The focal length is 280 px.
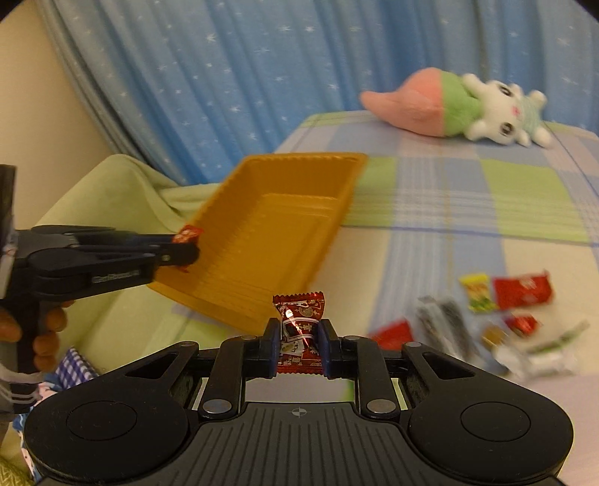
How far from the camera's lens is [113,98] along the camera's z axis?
851 mm

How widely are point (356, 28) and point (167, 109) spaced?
758mm

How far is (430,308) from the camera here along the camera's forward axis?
237mm

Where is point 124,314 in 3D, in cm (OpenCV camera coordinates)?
(-68.4, 22.0, 92.6)

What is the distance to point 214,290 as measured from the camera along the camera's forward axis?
36.5 centimetres

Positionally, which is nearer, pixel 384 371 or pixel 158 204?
pixel 384 371

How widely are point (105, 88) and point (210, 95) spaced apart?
53.8cm

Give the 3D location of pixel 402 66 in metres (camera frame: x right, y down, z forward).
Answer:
(0.276, -0.514, 0.582)

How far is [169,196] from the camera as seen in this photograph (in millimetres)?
1116

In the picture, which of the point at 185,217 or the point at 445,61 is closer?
the point at 445,61

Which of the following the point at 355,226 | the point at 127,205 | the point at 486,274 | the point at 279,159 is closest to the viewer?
the point at 486,274

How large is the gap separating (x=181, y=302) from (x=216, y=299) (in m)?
0.07

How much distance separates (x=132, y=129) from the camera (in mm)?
981

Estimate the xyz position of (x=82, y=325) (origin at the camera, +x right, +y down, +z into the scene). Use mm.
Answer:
(-882, 274, 864)

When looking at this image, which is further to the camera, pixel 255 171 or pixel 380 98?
pixel 380 98

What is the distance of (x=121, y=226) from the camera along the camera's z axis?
3.278 ft

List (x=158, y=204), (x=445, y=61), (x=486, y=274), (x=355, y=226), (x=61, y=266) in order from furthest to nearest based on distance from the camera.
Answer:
(x=158, y=204)
(x=445, y=61)
(x=355, y=226)
(x=486, y=274)
(x=61, y=266)

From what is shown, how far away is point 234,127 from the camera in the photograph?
0.87m

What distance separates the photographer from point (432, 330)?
0.22 meters

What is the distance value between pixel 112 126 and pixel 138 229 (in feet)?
1.70

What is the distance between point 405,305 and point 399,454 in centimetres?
24.7

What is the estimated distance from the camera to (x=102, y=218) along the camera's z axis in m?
0.92

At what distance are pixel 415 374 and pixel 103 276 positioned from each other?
163 mm
